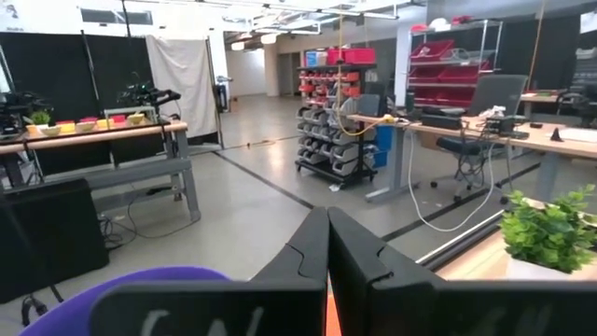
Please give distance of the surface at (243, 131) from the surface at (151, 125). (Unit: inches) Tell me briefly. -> As the crow flies, the surface at (243, 131) to the surface at (151, 125) is 120 inches.
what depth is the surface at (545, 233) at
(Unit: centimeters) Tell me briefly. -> Seen from the camera, the surface at (545, 233) lies at a depth of 41 centimeters.
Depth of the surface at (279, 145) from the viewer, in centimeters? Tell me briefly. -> The z-distance from the camera to the surface at (279, 145) is 509 centimeters.
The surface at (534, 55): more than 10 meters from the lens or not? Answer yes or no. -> no
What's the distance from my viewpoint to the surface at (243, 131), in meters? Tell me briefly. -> Along the camera's viewing axis, the surface at (243, 131) is 5.37 meters out.
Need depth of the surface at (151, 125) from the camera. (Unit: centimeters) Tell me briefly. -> The surface at (151, 125) lies at roughly 234 centimeters from the camera.
